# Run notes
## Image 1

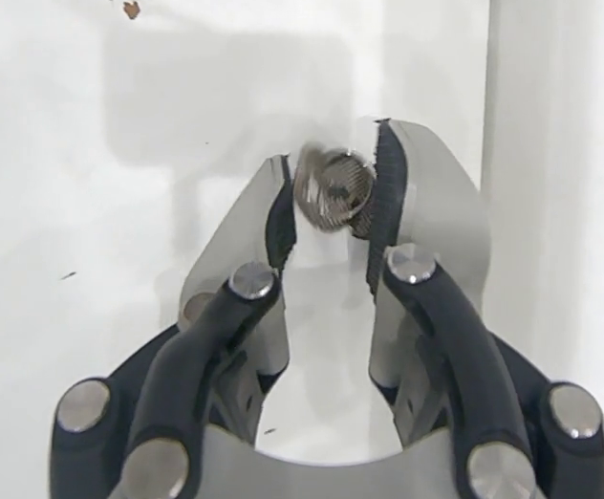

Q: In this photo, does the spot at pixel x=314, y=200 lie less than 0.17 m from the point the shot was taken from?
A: Yep
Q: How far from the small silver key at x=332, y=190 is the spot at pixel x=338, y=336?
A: About 0.047 m.
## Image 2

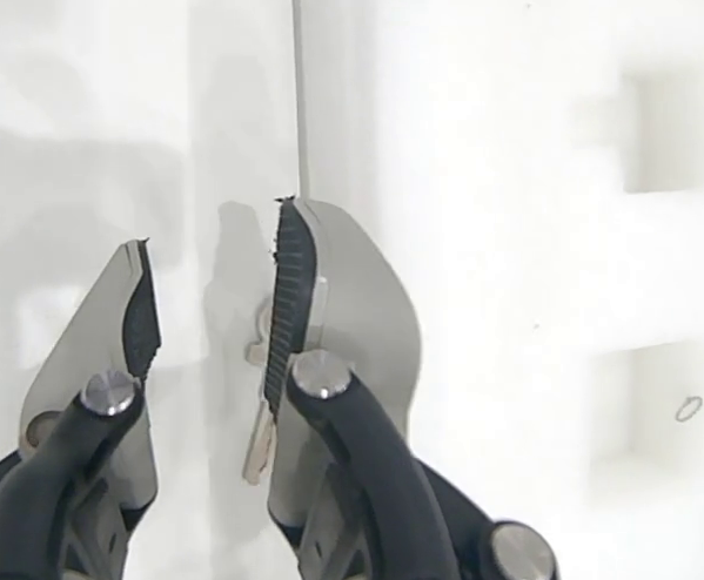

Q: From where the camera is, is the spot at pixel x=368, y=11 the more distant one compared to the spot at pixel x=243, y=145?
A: Nope
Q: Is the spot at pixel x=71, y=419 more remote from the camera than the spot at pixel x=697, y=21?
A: Nope
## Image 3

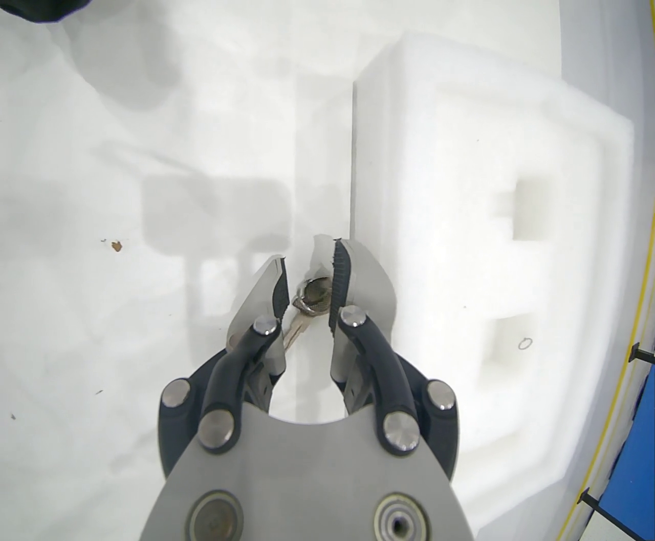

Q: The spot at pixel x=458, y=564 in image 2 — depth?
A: Roughly 0.077 m.
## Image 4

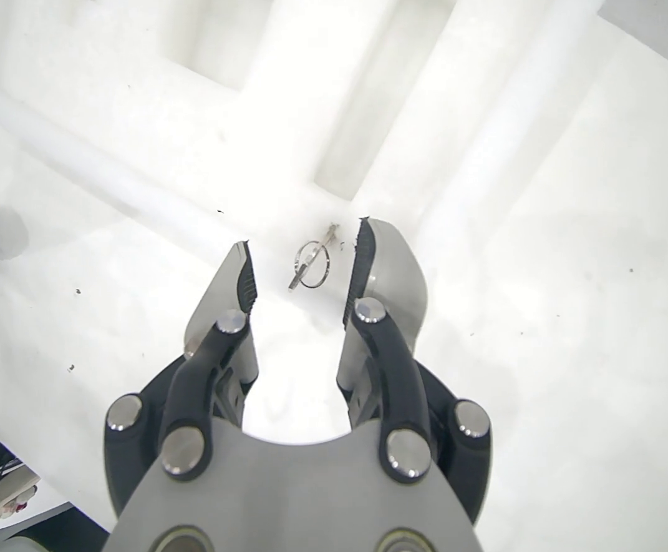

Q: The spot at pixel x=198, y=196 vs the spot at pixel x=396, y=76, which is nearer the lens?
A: The spot at pixel x=396, y=76, it seems.
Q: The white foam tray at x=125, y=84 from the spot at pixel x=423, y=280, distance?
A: ~0.178 m
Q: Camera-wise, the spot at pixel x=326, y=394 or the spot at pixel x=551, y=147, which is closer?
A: The spot at pixel x=551, y=147 is closer to the camera.
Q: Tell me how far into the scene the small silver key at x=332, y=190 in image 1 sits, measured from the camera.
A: Depth: 0.135 m.
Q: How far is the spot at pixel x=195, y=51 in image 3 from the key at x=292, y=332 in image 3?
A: Roughly 0.151 m.
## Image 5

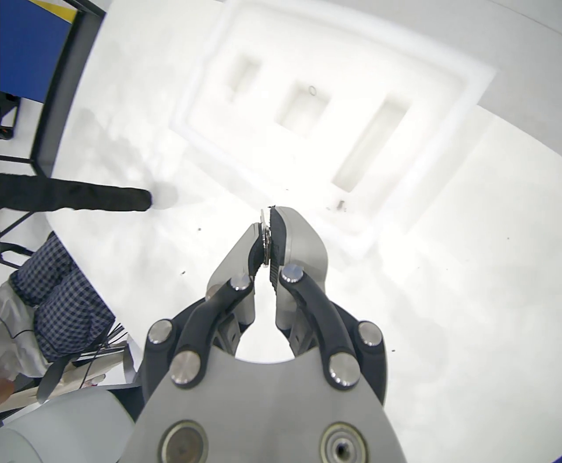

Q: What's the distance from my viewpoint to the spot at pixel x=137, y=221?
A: The spot at pixel x=137, y=221 sits about 0.375 m away.
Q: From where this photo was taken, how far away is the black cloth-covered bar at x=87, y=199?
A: About 0.234 m.
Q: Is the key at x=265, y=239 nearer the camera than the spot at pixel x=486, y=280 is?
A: Yep
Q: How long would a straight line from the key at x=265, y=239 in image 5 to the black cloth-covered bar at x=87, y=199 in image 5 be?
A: Close to 0.257 m.
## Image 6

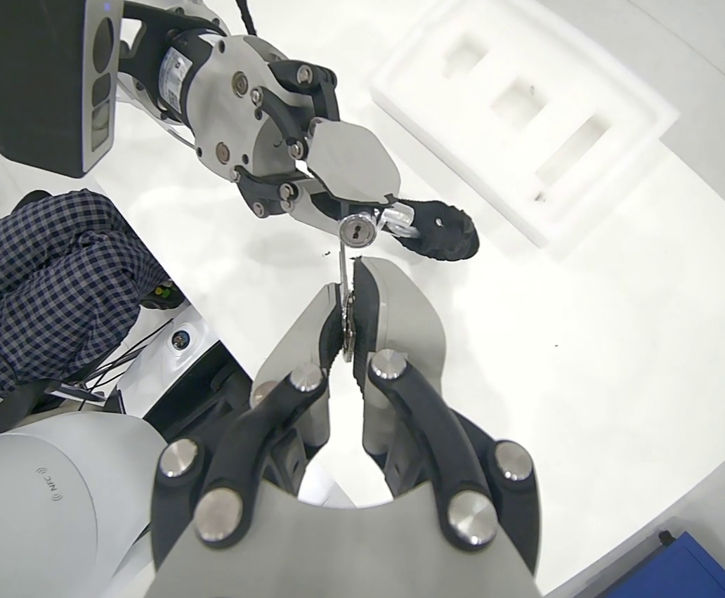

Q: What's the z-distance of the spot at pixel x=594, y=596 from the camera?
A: The depth is 0.995 m.
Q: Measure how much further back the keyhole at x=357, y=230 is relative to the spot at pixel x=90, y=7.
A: Approximately 0.070 m.
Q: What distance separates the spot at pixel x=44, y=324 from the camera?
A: The spot at pixel x=44, y=324 sits about 0.650 m away.
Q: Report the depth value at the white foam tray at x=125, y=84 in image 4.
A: Its depth is about 0.137 m.
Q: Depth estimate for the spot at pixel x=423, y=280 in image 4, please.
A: I'd estimate 0.106 m.
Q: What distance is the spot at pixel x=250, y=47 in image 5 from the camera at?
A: Depth: 0.234 m.
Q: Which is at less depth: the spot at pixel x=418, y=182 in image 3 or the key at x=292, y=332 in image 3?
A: The spot at pixel x=418, y=182 in image 3 is closest.
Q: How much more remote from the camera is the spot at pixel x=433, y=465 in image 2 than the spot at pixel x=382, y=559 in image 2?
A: About 0.091 m further away.
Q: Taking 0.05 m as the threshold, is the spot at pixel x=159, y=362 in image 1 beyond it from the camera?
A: Yep
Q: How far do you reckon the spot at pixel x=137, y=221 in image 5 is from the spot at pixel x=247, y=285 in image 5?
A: Roughly 0.388 m.
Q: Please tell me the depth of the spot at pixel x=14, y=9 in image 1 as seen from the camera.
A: Roughly 0.116 m from the viewpoint.
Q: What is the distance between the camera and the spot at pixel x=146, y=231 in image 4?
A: 0.198 m, roughly.
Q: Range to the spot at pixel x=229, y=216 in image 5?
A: It's roughly 0.306 m from the lens.
